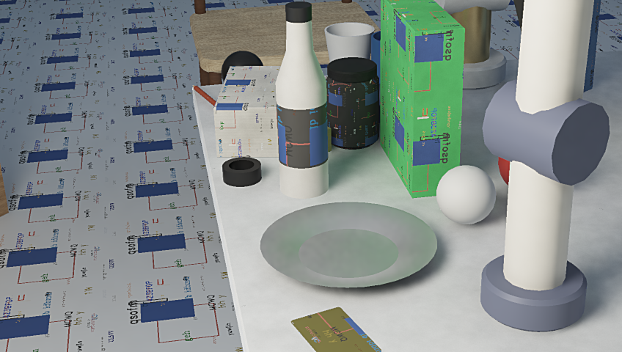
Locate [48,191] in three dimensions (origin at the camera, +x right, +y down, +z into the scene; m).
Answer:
(-0.705, 0.040, 2.676)

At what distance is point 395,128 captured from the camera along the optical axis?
124.8 centimetres

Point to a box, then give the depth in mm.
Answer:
(247, 113), 1295 mm

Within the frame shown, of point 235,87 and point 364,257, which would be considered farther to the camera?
point 235,87

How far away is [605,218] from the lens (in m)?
1.140

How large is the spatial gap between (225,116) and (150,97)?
6.780 ft

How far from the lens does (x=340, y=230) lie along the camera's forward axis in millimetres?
1121

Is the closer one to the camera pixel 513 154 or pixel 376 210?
pixel 513 154

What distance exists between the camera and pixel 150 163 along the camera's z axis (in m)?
2.825

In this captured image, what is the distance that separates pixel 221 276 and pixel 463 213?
1.217 m

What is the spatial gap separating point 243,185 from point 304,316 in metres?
0.307

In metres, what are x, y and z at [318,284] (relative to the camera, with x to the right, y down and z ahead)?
(0.008, 0.107, 0.992)

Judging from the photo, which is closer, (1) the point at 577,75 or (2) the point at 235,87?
(1) the point at 577,75

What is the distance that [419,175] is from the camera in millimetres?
1187

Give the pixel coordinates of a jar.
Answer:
(353,103)

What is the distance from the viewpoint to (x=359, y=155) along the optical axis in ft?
4.329

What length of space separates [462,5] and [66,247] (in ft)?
4.205

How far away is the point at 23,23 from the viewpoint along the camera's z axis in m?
4.163

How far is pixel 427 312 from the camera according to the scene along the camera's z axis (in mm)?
971
